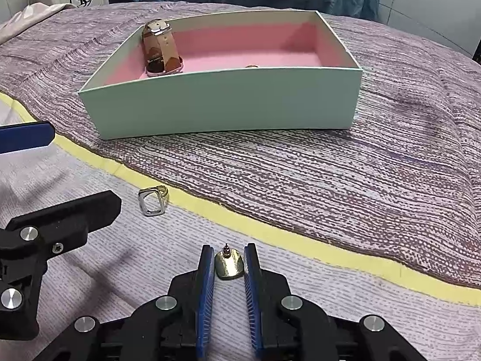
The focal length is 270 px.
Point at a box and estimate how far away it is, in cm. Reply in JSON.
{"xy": [222, 103], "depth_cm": 17.3}
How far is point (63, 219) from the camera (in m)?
0.092
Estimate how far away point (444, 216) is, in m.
0.124
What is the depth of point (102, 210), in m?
0.109
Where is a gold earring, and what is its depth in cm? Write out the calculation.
Position in the image: (229, 265)
Edges: (226, 243), (231, 280)
Size in pixels = √((231 - 226)² + (280 - 243)²) = 37 px
Physical size ≈ 1.8 cm
Distance = focal length · physical size / size in pixels = 270 · 1.8 / 37 = 13.1 cm
